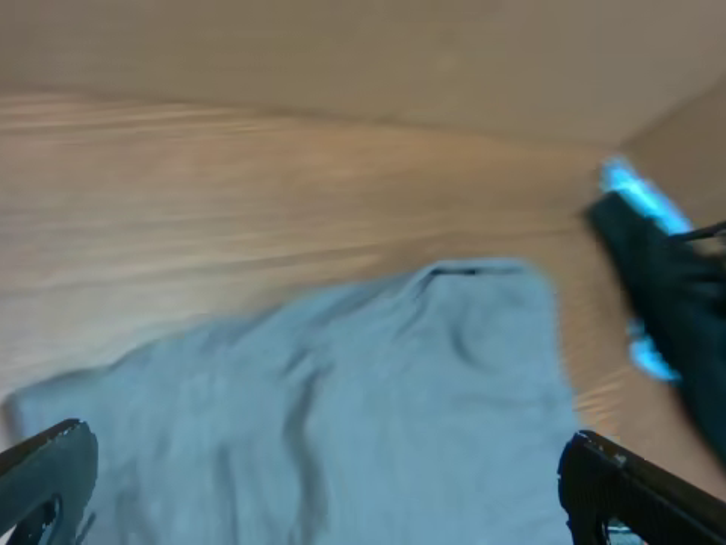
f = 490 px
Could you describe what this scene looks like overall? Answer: A blurry view shows a rumpled grey-blue cloth lying on a brown, wood-like surface with plain brown sides rising behind it. At the right are a dark item and something bright blue. Two dark gripper fingers reach in from the lower corners.
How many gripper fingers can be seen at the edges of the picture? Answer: There are two gripper fingers in view.
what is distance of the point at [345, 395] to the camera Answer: 37.1 centimeters from the camera.
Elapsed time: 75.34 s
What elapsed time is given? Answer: 75.34 s
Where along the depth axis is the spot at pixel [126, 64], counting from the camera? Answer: About 36.9 centimeters from the camera.
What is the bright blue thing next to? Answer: A dark, blackish item
